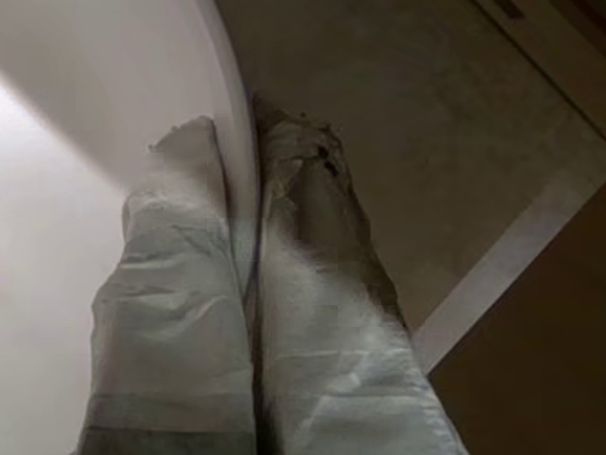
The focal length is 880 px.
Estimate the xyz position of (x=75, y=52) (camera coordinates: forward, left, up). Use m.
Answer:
(0.141, 0.038, 0.029)

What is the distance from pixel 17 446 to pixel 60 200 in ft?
0.14

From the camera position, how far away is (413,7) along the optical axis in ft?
2.14

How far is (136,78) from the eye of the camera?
0.14 metres

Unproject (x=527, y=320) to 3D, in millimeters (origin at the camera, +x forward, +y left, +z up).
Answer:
(592, -140, -59)

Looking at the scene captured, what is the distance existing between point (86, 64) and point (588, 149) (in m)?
0.59

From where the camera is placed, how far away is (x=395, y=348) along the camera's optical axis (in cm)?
9.3

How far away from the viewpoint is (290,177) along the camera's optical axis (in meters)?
0.11

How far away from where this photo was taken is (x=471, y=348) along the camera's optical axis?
63.2cm

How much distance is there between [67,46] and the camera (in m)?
0.14

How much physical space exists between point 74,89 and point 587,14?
1.518 ft

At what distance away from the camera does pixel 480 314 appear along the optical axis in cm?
69.9

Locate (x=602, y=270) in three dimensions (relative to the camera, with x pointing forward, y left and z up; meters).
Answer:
(0.559, -0.176, -0.025)

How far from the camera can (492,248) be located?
2.266ft

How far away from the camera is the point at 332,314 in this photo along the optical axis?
94 mm
